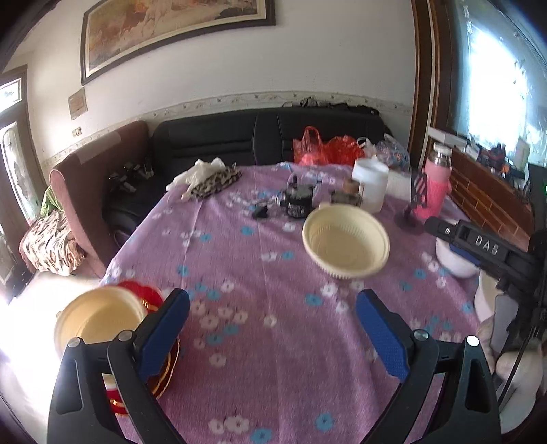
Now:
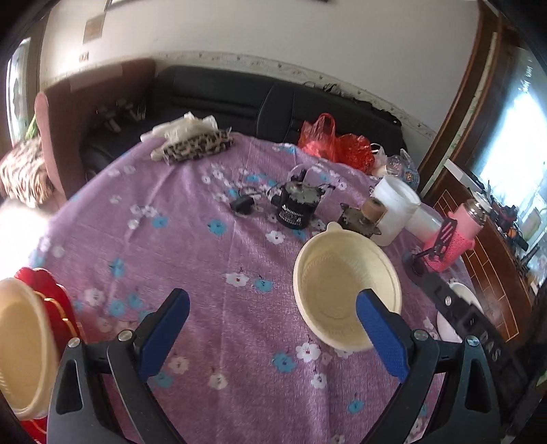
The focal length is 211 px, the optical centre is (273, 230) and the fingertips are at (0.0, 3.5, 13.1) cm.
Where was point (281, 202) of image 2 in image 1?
[286, 203]
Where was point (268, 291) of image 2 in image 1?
[291, 258]
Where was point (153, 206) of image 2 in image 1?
[197, 229]
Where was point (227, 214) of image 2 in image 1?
[251, 221]
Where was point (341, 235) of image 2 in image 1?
[329, 209]
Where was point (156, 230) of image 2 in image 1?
[204, 242]
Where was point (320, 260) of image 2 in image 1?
[322, 230]
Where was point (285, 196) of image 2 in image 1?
[287, 198]
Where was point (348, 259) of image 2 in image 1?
[341, 224]
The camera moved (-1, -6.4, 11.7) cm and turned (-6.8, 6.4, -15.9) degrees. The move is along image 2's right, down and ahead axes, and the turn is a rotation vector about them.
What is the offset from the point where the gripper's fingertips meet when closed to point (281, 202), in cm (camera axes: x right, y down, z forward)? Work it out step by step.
Match in image 1: (286, 203)
Lens distortion: small
Without the rotation = (286, 203) rotated by (6.8, -6.4, 15.9) degrees = (273, 179)
Disparity in y = 179 - 202 = -23 px
Pixels from centre = 179 - 230 = -51 px
Depth = (focal length * move down - pixels from centre * move ahead) / disparity = (211 * (-6.4) - (-51) * 11.7) / (-23) = (-1350.4 - (-596.7)) / (-23) = -753.7 / (-23) = 32.8 cm
Right of the camera = (x - centre x) * depth / focal length = (281 - 273) * 32.8 / 211 = 1.2 cm
Down from the camera = (y - centre y) * depth / focal length = (202 - 230) * 32.8 / 211 = -4.4 cm
Offset = (right, down, depth) - fingertips = (1.2, -4.4, 32.8) - (0.0, 3.5, 13.1) = (1.2, -7.9, 19.7) cm
Would closing now pinch that exact spot? no
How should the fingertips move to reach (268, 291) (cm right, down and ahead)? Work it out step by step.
Match in image 1: (291, 258)
Lens distortion: small
Without the rotation = (291, 258) rotated by (6.8, -6.4, 15.9) degrees = (263, 234)
Disparity in y = 234 - 291 = -57 px
Pixels from centre = 234 - 230 = 4 px
Depth = (focal length * move down - pixels from centre * move ahead) / disparity = (211 * (-6.4) - 4 * 11.7) / (-57) = (-1350.4 - 46.8) / (-57) = -1397.2 / (-57) = 24.5 cm
Right of the camera ≈ -0.6 cm
Down from the camera ≈ 7.3 cm
Offset = (right, down, depth) - fingertips = (-0.6, 7.3, 24.5) - (0.0, 3.5, 13.1) = (-0.6, 3.8, 11.4) cm
Would closing now pinch that exact spot? no
